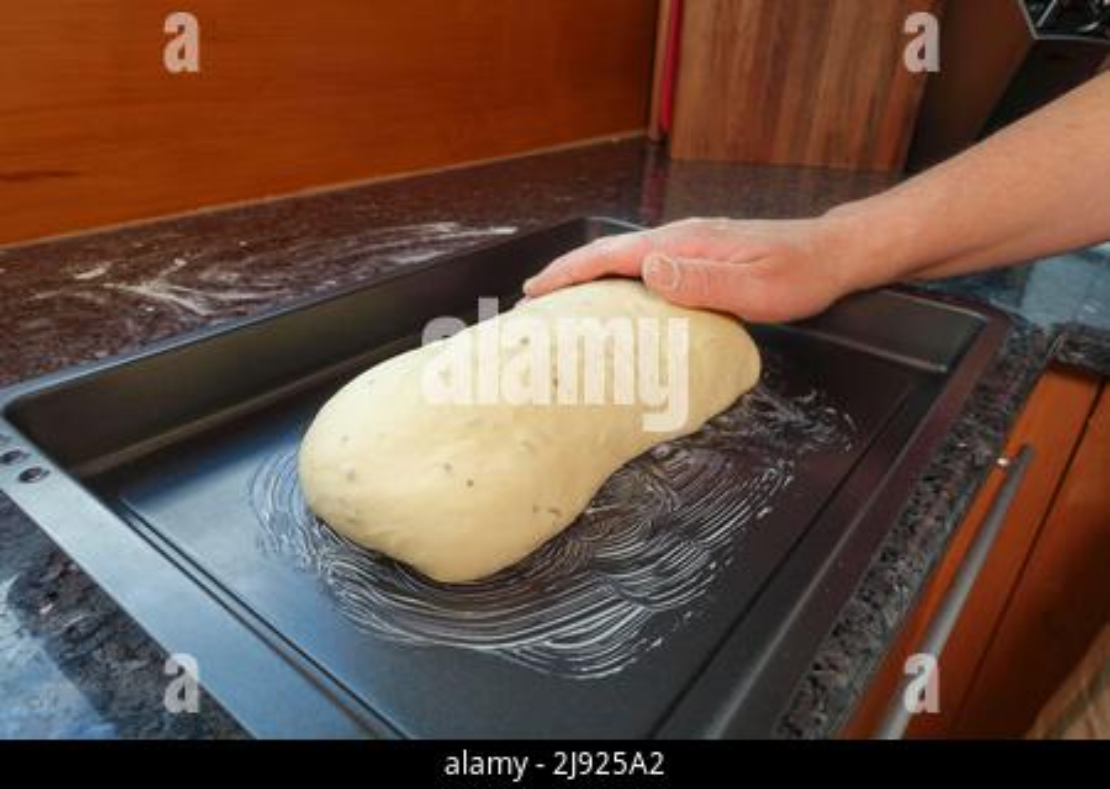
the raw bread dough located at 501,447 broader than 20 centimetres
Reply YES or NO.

NO

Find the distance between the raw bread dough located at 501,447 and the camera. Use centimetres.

Maybe 56.9 centimetres.

